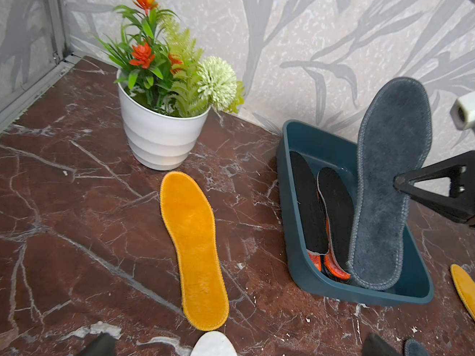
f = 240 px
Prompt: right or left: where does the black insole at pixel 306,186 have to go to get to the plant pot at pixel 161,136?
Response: Left.

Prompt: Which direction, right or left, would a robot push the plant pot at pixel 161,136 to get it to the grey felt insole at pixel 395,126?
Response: Right.

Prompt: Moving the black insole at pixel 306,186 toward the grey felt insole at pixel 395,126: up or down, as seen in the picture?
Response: Up.

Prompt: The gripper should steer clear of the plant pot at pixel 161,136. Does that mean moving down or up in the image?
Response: Down.

